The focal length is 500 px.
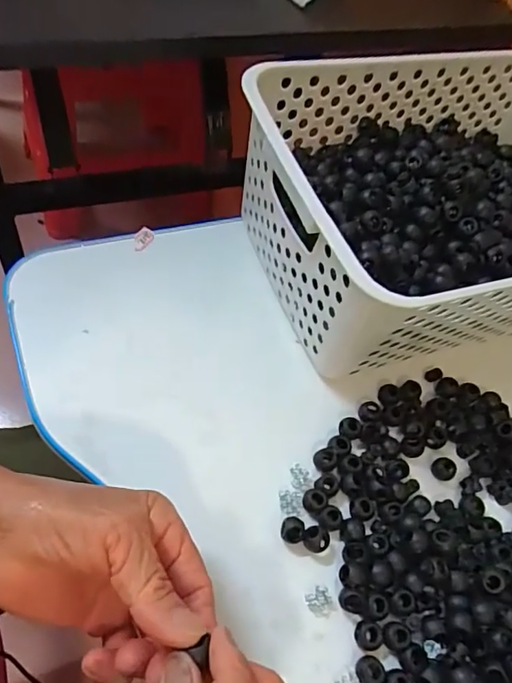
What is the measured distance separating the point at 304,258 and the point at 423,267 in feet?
0.281

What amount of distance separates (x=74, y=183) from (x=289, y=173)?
0.386 meters

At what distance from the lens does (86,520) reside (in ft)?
0.673

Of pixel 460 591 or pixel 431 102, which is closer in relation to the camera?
pixel 460 591

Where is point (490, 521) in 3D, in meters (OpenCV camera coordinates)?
(0.147, 0.116, 0.318)

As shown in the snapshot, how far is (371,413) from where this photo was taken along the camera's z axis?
35.0 cm

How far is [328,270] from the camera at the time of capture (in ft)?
0.994

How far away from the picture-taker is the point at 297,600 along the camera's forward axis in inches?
10.89

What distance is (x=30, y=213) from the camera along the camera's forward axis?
582 millimetres

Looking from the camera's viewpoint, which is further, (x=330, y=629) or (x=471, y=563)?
(x=471, y=563)

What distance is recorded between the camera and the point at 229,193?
0.651m

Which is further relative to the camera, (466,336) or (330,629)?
(466,336)

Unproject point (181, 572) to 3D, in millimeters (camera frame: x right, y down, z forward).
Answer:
(-36, 111, 227)

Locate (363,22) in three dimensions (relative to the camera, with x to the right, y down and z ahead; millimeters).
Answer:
(81, -242, 424)

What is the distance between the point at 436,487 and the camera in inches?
13.09

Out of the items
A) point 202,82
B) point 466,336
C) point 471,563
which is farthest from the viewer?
point 202,82

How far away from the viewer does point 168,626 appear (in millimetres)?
195

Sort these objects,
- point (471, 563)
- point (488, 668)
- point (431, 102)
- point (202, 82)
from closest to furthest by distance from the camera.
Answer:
point (488, 668) < point (471, 563) < point (431, 102) < point (202, 82)

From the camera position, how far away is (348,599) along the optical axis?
0.901 ft

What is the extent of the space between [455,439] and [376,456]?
0.063 meters

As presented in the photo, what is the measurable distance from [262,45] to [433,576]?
1.256ft

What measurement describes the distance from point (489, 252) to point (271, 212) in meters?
0.149

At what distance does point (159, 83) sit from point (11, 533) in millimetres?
710
